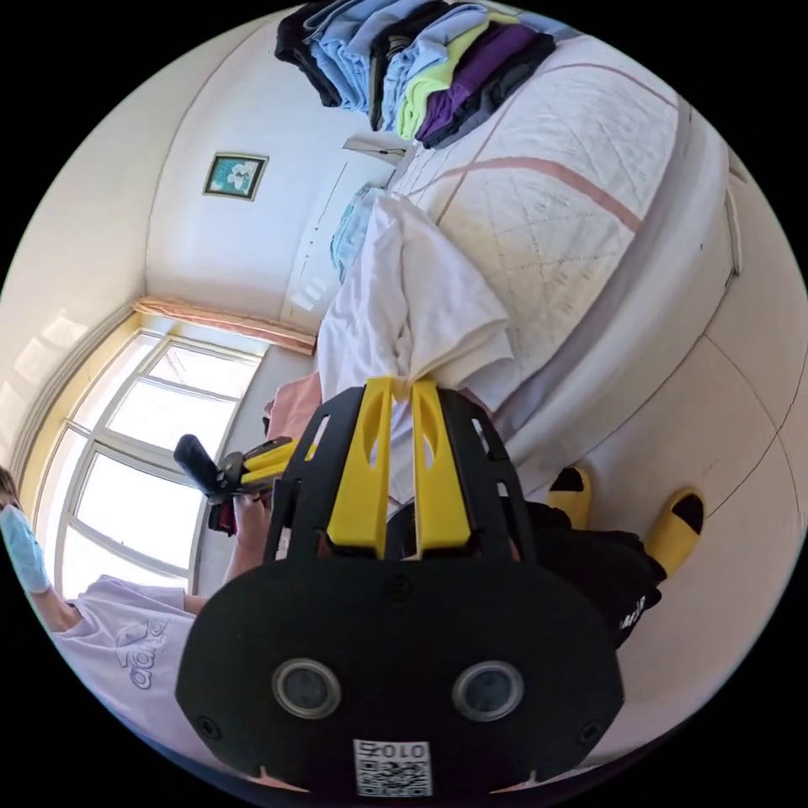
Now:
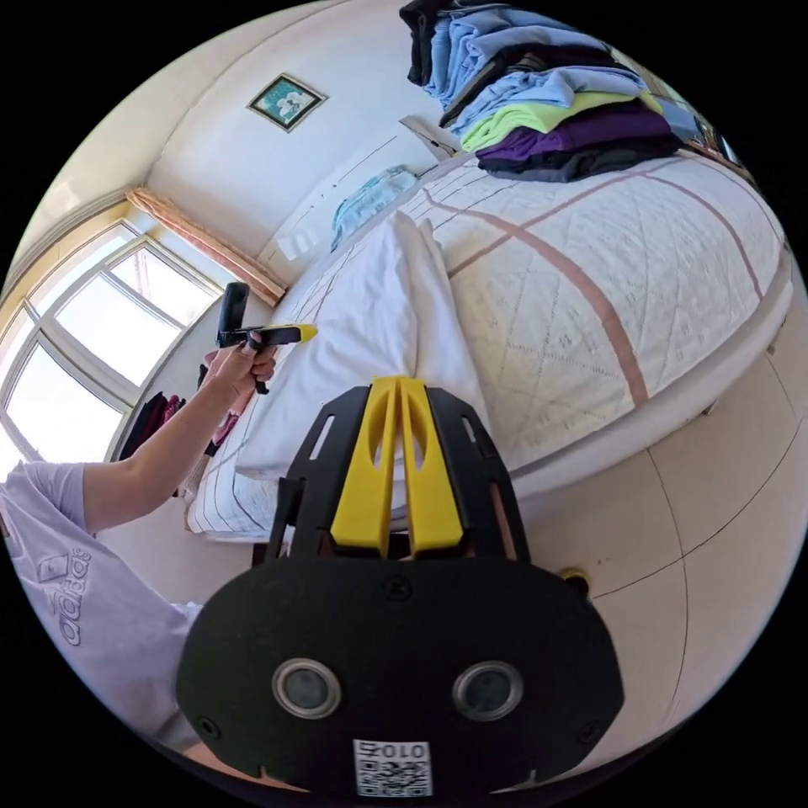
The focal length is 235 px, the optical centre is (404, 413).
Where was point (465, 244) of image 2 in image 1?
[439, 200]
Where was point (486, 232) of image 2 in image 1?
[450, 183]
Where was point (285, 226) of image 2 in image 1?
[292, 283]
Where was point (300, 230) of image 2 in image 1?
[306, 281]
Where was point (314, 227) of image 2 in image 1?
[317, 275]
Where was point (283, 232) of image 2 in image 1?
[292, 289]
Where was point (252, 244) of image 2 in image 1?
[270, 309]
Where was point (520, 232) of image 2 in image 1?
[472, 166]
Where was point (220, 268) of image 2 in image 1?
[250, 340]
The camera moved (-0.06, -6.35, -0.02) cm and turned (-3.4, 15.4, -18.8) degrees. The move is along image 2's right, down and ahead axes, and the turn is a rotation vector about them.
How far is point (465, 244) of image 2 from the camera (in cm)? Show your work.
Match in image 1: (439, 200)
Lens distortion: too large to triangulate
Depth ≈ 20.5 cm
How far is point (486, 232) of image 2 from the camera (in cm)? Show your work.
Match in image 1: (450, 183)
Lens distortion: too large to triangulate
Depth ≈ 19.0 cm
